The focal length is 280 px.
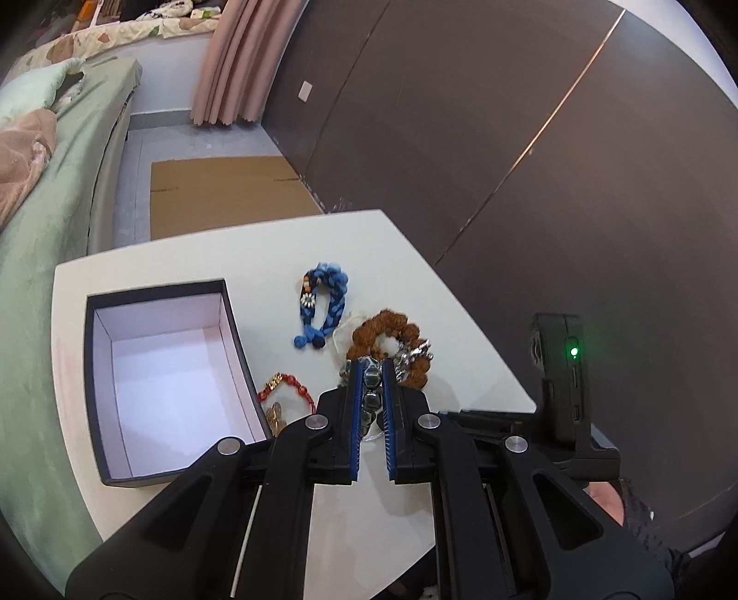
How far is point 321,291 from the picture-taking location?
11.26 inches

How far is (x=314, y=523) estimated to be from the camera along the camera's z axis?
149mm

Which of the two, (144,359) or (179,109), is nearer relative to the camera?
(144,359)

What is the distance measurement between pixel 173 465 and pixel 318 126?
125.3 cm

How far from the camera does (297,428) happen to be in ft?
0.247

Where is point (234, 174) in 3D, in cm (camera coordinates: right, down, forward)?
(-58.8, -53.3, 105.6)

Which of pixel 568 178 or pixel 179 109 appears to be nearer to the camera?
pixel 568 178

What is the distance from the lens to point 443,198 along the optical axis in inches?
28.93

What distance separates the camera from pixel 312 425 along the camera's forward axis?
77 mm

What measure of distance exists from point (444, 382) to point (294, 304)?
0.172 m

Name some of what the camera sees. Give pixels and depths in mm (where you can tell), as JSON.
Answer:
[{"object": "dark wall panel", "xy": [461, 116], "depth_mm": 619}, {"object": "open black box", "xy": [171, 374], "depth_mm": 168}, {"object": "dark bead bracelet", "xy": [370, 393]}, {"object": "green bed", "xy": [42, 240]}]

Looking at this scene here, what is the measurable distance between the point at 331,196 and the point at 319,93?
1.649 feet

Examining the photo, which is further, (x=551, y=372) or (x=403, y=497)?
(x=403, y=497)

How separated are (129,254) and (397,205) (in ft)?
2.532

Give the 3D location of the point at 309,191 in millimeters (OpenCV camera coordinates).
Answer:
(-267, -469, 1191)

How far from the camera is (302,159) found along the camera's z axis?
3.891 feet

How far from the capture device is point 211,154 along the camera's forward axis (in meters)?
1.084

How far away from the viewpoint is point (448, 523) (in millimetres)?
43
